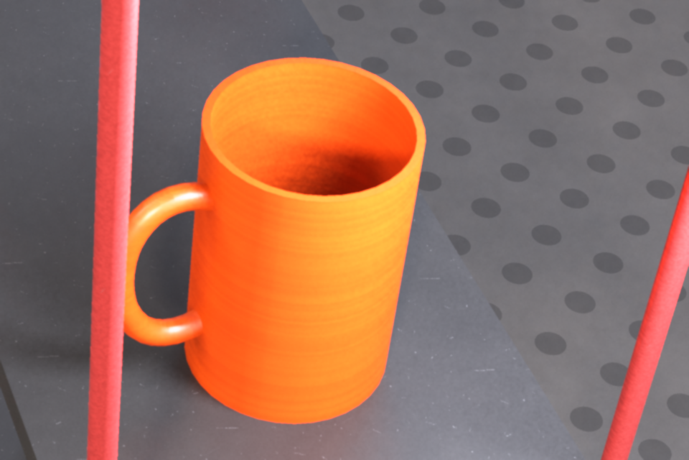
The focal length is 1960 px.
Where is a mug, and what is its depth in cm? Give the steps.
Location: (286, 254)
Edges: (235, 410), (298, 58)
Apparent size = √((298 - 235)² + (410 - 58)²) = 358 px
Real size ≈ 13.4 cm
Depth = focal length · real size / apparent size = 1960 · 13.4 / 358 = 73.4 cm
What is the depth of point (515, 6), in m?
1.46
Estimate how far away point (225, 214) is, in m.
0.69
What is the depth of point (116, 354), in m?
0.57
